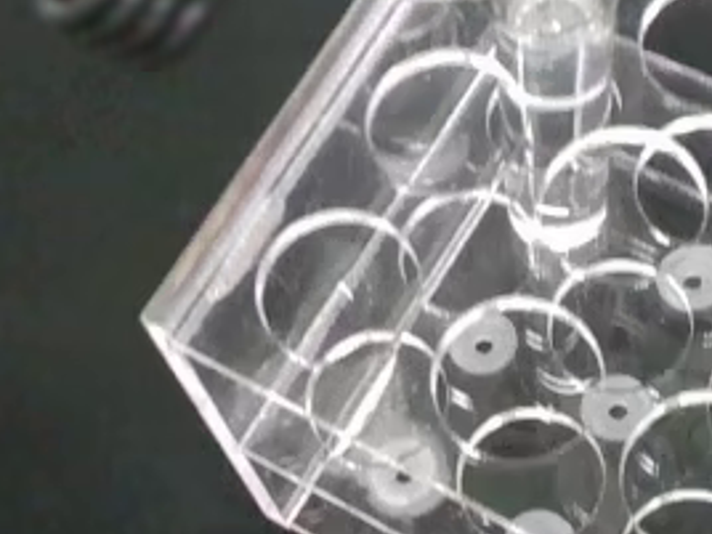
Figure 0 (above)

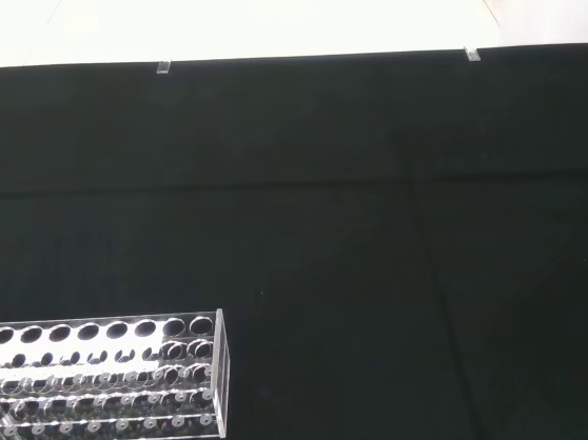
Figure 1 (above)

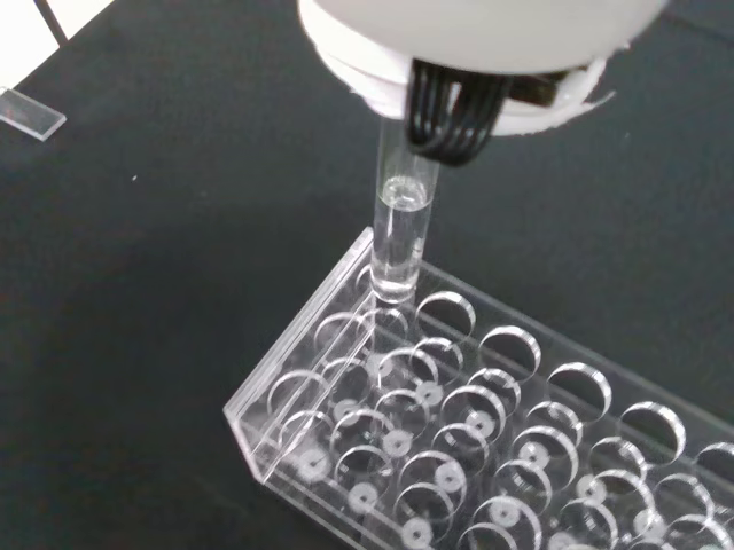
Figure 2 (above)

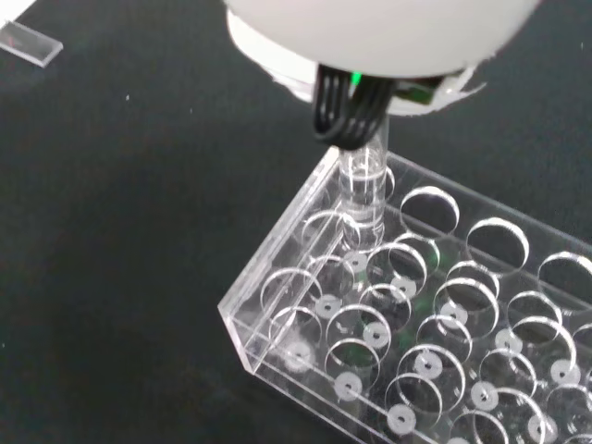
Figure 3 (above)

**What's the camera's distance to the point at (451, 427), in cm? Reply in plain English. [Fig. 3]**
From the lens, the point at (451, 427) is about 22.2 cm away.

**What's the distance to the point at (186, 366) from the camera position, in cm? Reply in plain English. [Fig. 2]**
The distance from the camera to the point at (186, 366) is 29.8 cm.

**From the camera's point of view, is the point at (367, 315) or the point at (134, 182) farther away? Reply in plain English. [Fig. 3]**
From the camera's viewpoint, the farther of the point at (134, 182) and the point at (367, 315) is the point at (134, 182).

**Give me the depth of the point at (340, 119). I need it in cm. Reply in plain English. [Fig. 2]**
Relative to the camera, the point at (340, 119) sits at a depth of 36.8 cm.

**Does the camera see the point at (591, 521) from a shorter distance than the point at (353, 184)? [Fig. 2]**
yes

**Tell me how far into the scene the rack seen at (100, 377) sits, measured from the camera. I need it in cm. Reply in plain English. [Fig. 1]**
Along the camera's viewing axis, the rack seen at (100, 377) is 55.4 cm out.

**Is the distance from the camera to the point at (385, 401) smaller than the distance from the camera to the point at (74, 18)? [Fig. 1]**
yes

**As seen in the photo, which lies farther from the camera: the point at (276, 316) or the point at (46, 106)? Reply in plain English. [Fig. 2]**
Of the pair the point at (276, 316) and the point at (46, 106), the one farther out is the point at (46, 106).

